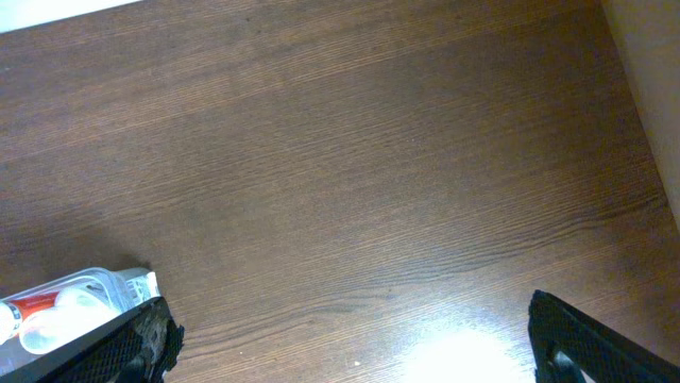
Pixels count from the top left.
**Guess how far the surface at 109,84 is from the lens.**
Somewhere near 15.7 inches.

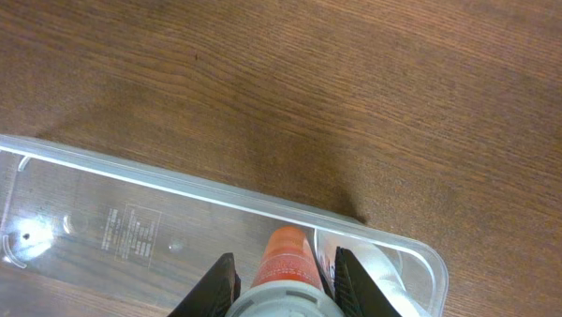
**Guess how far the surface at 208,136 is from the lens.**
Somewhere near 9.7 inches.

